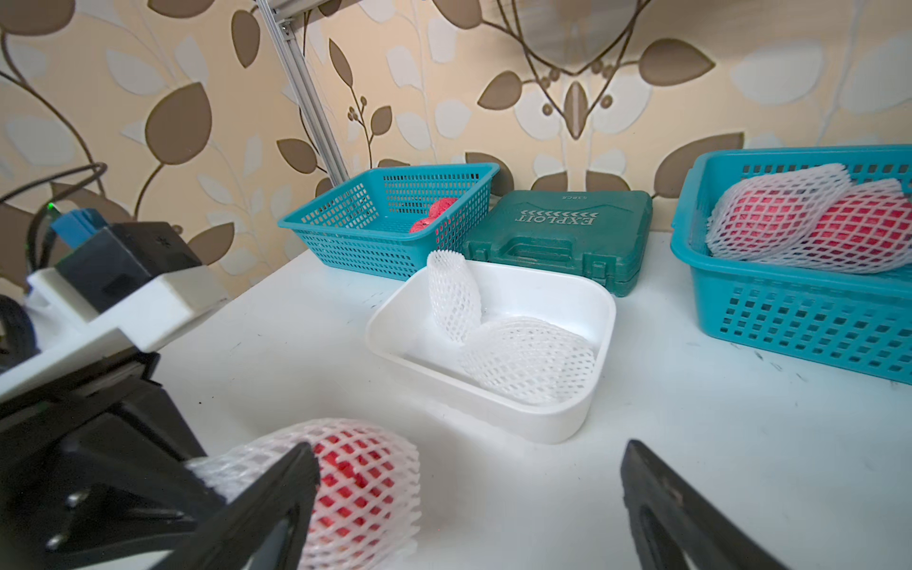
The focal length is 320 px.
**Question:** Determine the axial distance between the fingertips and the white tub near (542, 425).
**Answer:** About 4.8 in.

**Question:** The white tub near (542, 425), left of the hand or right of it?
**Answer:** Right.

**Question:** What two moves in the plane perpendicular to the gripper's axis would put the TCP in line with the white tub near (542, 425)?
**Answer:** Right by 2.5 in, down by 5.0 in.

